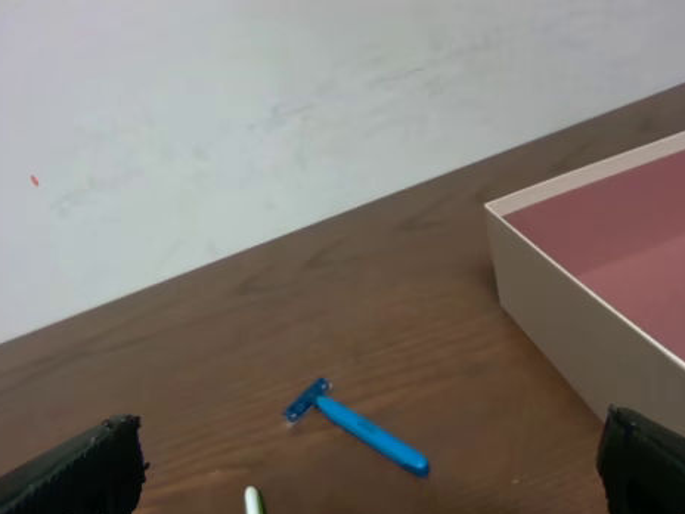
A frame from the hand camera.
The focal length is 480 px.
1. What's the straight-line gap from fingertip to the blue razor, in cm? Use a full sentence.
Measured from the fingertips, the blue razor is 21 centimetres away.
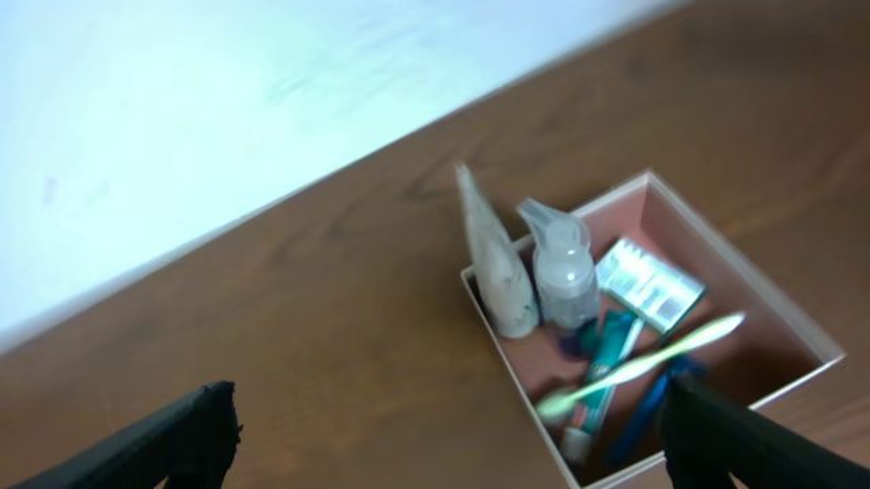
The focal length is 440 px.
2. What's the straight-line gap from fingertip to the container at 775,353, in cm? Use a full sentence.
Measured from the fingertips, the container at 775,353 is 36 centimetres away.
